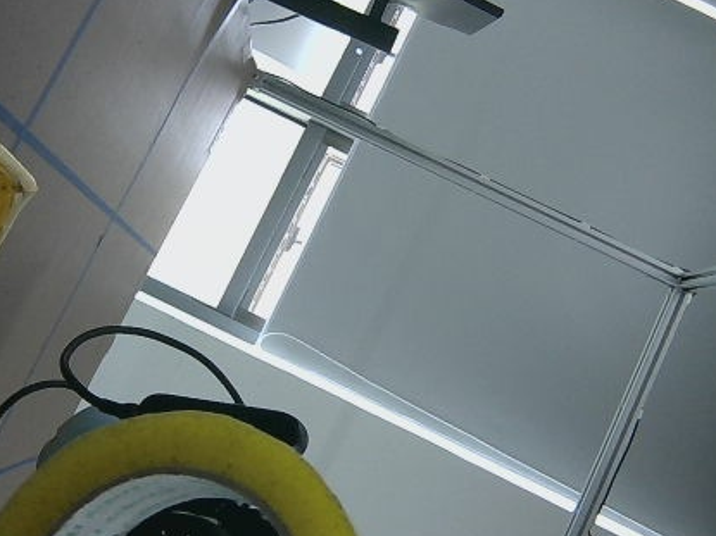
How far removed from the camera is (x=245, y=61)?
136.8 cm

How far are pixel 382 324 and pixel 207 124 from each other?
1.209m

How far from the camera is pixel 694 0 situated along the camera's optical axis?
255.2 centimetres

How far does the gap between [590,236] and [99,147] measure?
3.187ft

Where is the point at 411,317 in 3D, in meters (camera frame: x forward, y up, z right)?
(2.431, -0.151, 0.160)

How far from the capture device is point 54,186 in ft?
2.659

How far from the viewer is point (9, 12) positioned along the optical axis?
570mm

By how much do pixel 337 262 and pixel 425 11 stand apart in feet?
4.234

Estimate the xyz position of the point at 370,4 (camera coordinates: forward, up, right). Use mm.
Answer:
(1256, 412, 18)

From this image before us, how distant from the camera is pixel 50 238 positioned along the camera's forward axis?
872 millimetres

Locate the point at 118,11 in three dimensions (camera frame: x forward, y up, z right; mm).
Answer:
(757, 248, -231)

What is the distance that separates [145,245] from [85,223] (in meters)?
0.352

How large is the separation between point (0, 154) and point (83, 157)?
367mm

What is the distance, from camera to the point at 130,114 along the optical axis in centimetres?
92.7

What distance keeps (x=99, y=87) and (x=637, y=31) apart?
2132 mm

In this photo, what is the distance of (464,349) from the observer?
2449 millimetres

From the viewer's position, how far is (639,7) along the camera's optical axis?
253.5 centimetres

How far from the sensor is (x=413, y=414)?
96.24 inches
